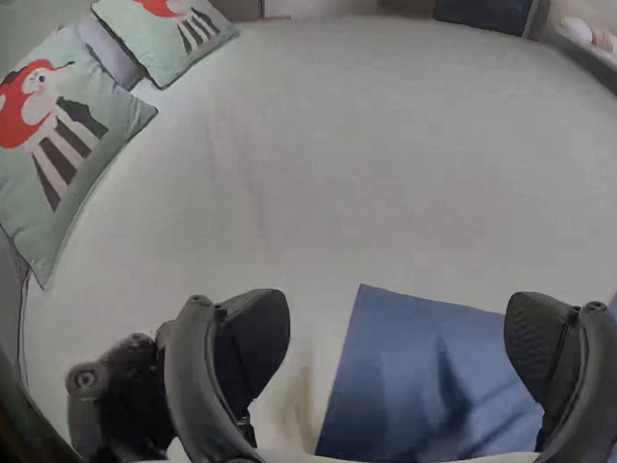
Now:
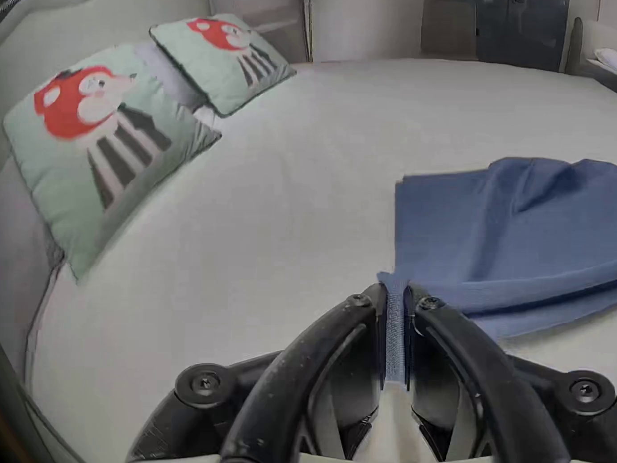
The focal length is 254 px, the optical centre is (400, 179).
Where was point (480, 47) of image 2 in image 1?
[440, 3]
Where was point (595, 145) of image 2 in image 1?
[541, 123]
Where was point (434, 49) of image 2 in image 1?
[391, 4]
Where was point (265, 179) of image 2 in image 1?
[192, 162]
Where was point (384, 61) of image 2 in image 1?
[333, 19]
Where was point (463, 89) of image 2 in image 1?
[408, 53]
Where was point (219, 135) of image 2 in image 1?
[155, 111]
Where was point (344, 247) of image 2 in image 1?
[259, 237]
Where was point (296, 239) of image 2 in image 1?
[217, 229]
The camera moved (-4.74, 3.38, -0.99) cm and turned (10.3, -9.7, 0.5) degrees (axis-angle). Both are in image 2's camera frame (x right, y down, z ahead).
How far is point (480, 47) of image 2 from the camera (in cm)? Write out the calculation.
Match in image 1: (440, 3)
Lens distortion: too large to triangulate
Depth ≈ 236.3 cm
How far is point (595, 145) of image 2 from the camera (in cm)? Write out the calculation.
Match in image 1: (541, 123)
Lens distortion: too large to triangulate
Depth ≈ 43.2 cm
